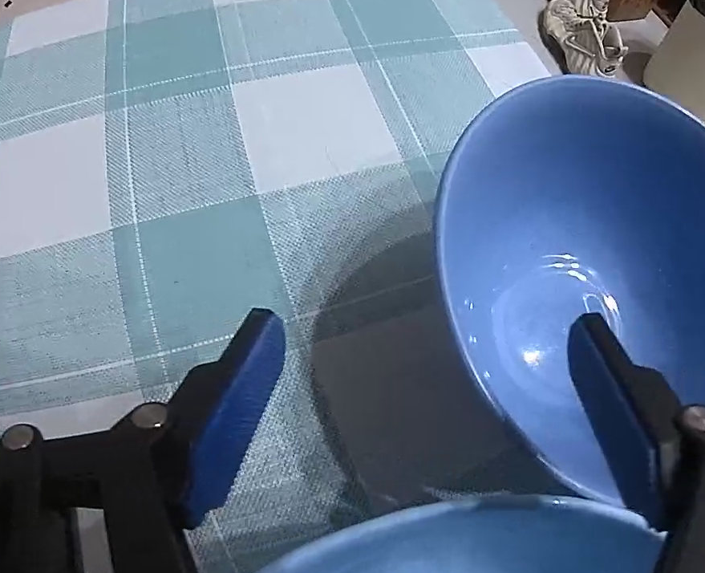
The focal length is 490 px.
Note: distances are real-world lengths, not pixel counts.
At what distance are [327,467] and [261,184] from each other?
15.2 cm

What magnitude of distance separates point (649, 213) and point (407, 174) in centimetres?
13.7

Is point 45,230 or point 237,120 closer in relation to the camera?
point 45,230

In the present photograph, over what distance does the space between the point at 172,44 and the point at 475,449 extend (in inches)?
12.37

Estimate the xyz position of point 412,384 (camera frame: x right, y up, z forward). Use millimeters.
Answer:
(28, -47, 231)

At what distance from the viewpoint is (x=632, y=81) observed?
1.107 metres

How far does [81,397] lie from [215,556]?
9.5 centimetres

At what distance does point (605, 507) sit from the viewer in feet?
0.400

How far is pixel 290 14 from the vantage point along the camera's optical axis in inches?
12.64

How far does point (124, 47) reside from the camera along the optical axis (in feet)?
0.956

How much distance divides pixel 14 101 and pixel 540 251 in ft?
1.137

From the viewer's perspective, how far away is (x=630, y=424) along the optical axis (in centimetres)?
7.5

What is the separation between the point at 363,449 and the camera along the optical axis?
217mm

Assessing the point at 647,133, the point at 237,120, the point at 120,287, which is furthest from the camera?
the point at 237,120

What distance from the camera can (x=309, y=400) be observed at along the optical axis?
0.224 metres

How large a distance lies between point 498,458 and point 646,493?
6.36 inches

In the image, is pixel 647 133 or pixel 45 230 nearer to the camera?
pixel 647 133

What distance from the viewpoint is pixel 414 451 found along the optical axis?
219 millimetres

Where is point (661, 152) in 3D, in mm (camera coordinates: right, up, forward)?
(149, 60, 197)

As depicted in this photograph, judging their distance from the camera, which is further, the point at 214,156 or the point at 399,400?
the point at 214,156

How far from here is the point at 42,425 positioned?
0.657 feet

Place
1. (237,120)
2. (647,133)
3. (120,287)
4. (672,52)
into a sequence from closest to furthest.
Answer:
(647,133)
(120,287)
(237,120)
(672,52)

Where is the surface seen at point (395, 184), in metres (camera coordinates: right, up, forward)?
(0.024, 0.058, 0.274)
